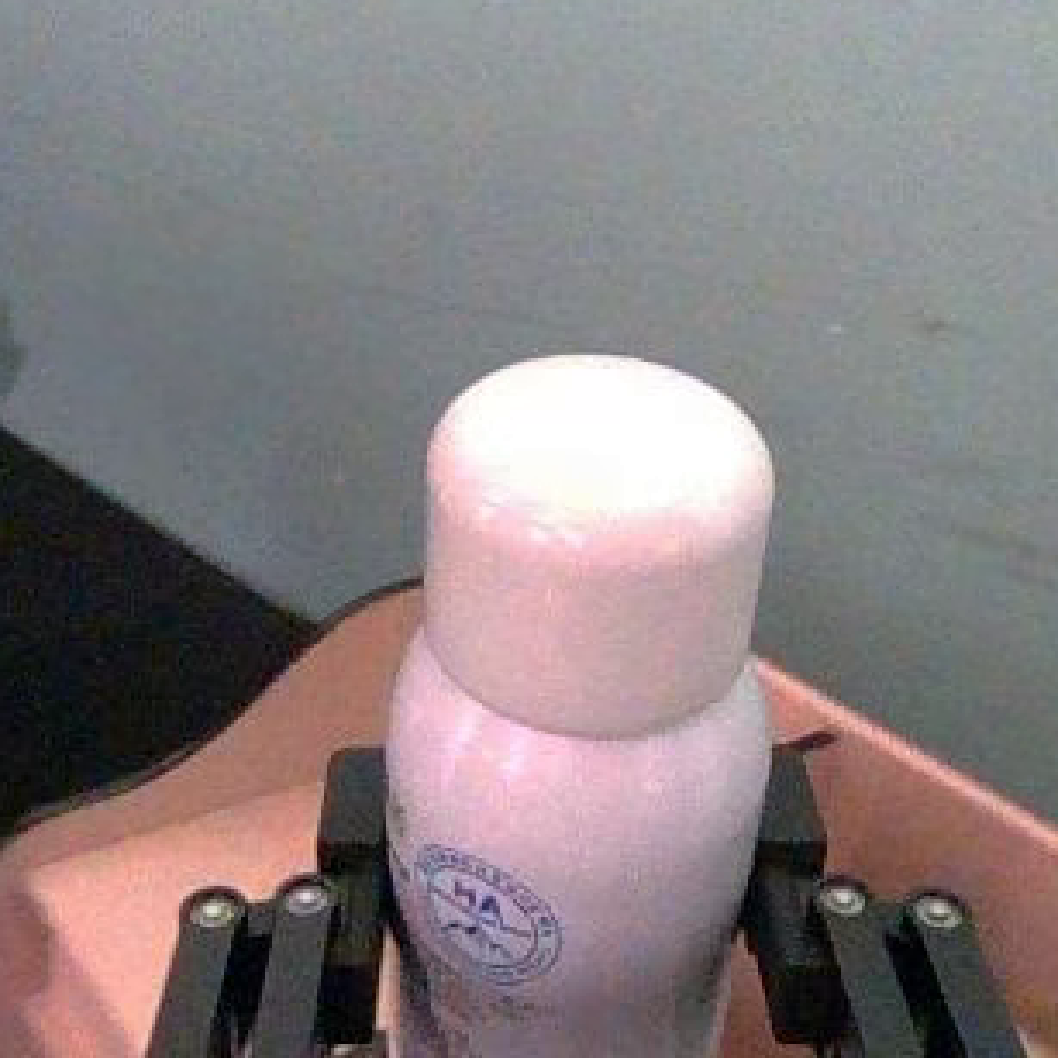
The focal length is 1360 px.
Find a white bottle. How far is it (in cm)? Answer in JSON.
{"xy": [573, 721], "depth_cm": 12.3}
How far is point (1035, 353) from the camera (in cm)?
39.2
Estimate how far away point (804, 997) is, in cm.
13.4
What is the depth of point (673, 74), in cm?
46.7
